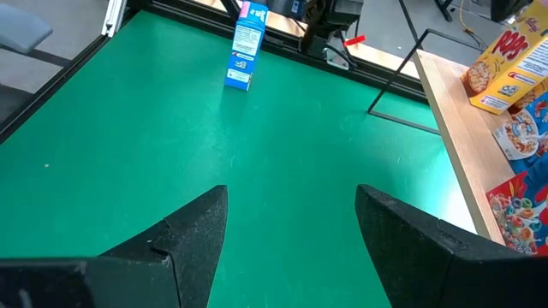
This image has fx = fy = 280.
**Question:** Let me know how far beyond the surface at (527, 151) the surface at (379, 72) sits along the viewing direction. I need it in m.
**Answer:** Close to 0.324 meters.

**Question:** Please report the distance between the lens and the surface at (188, 271). I need it in m.
**Answer:** It's 0.068 meters away.

**Question:** From this vantage point, how far off is the surface at (456, 247), in m?
**Answer:** It's roughly 0.061 meters from the lens.

**Question:** Estimate depth: the surface at (460, 161). I need it in m.
**Answer:** Depth: 0.299 meters.

**Question:** I'd like the distance from the camera to the surface at (199, 58). I need it in m.
**Answer:** Approximately 0.514 meters.

**Question:** Camera-to-surface at (312, 97) range, in m?
**Answer:** 0.536 meters, roughly.

